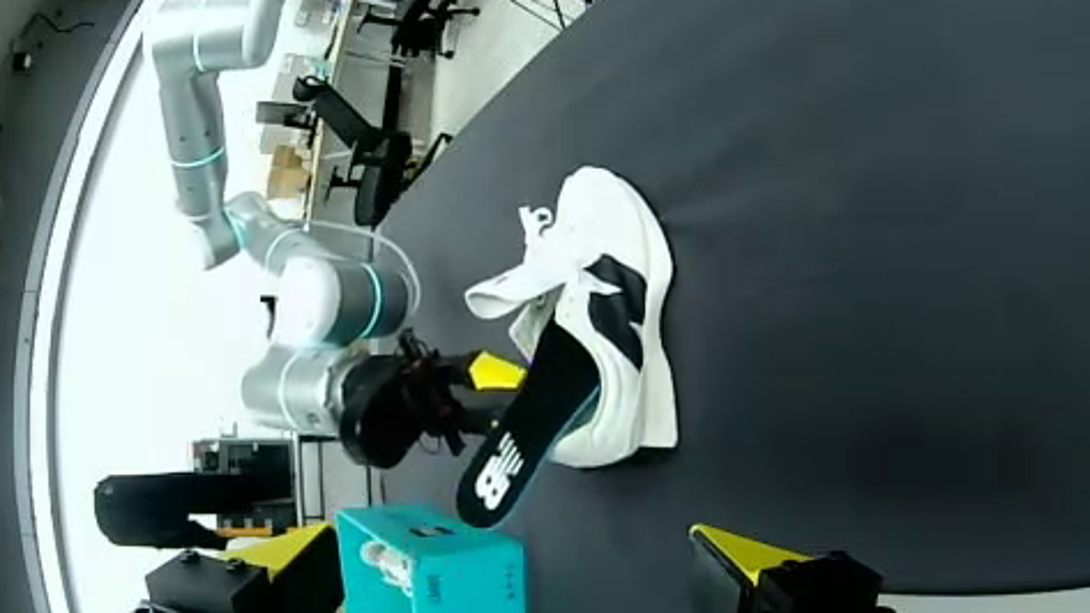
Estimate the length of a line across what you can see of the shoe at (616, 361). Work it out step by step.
True span ≈ 24.8 cm
Opposite edges: (534, 210), (663, 447)
Span in the image = √((663 − 534)² + (447 − 210)²) = 270 px
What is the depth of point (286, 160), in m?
2.884
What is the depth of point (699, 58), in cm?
38.9
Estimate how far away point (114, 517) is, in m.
1.538
